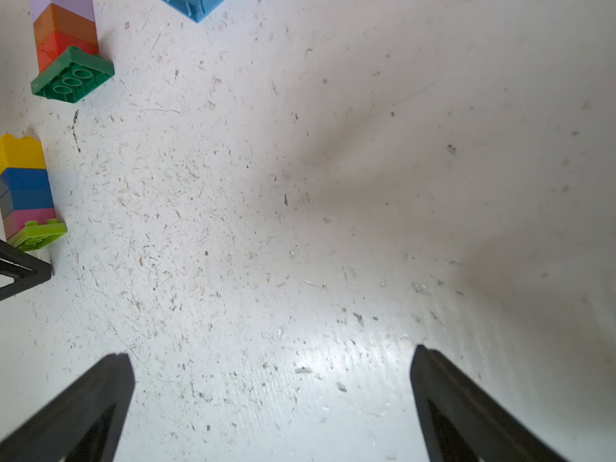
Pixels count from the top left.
Distance the end effector must still advance to draw even with the lego column at (32, 225)? Answer: 6.5 inches
Is the lego column at (32, 225) to your left, gripper-wise? Answer: Yep
